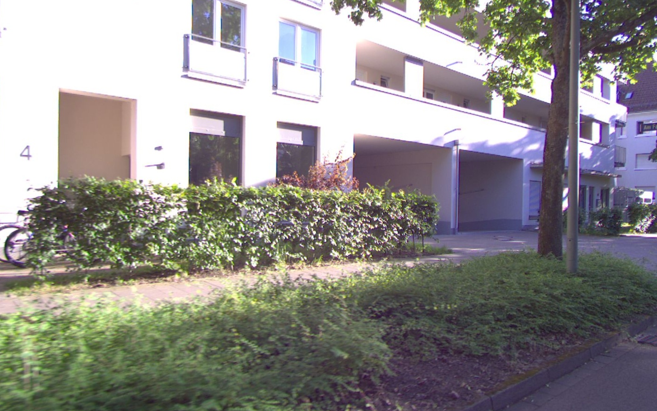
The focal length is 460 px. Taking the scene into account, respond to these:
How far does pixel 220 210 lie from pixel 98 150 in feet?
20.9

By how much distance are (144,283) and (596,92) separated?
1251 inches

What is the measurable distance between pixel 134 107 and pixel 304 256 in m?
5.44

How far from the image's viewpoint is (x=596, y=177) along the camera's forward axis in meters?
30.8

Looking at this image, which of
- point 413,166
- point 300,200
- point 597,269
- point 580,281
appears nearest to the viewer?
point 580,281

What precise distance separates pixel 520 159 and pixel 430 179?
6480 mm

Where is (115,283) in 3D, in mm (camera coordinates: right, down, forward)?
(-3235, 1132, 6906)

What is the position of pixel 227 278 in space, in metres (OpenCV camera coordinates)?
(-1.69, 1.18, 7.70)

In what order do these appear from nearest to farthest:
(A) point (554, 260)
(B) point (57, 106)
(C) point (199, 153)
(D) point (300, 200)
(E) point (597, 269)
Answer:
(E) point (597, 269), (A) point (554, 260), (D) point (300, 200), (B) point (57, 106), (C) point (199, 153)

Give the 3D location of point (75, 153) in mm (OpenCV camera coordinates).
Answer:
(-6803, -1334, 12161)

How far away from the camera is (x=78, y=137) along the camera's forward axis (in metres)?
12.2

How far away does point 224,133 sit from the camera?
1283 centimetres

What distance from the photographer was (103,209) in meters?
6.79

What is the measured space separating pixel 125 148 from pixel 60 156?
1.63 metres

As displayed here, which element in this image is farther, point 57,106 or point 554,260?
point 57,106

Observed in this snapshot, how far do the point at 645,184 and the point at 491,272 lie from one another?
48701 mm

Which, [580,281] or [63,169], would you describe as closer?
[580,281]

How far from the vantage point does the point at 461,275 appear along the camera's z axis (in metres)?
6.14

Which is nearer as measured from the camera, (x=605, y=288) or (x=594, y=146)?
(x=605, y=288)

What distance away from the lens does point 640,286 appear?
22.5 ft

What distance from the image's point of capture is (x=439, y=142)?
19.3 meters

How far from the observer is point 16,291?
613cm

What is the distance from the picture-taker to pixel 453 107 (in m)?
20.0
